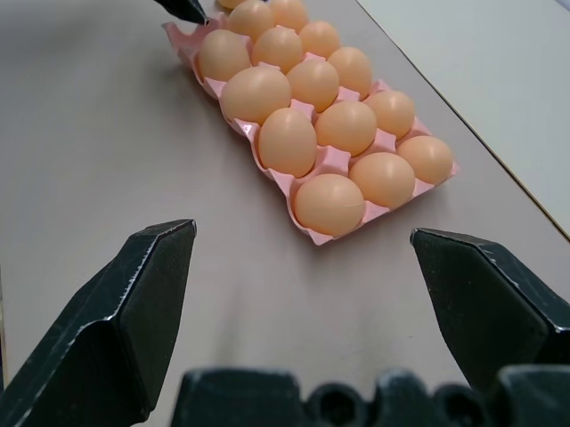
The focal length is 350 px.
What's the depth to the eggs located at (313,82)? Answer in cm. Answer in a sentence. The range from the camera to the eggs located at (313,82) is 25.1 centimeters.
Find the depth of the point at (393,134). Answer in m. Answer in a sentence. The depth of the point at (393,134) is 0.258 meters.
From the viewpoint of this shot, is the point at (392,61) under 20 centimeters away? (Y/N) N.
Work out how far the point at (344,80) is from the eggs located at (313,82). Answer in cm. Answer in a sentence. A straight line from the point at (344,80) to the eggs located at (313,82) would be 3.4 centimeters long.
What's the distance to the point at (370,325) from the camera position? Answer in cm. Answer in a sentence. Measured from the camera, the point at (370,325) is 20.3 centimeters away.
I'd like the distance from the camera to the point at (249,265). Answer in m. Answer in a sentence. Seen from the camera, the point at (249,265) lies at a depth of 0.213 meters.
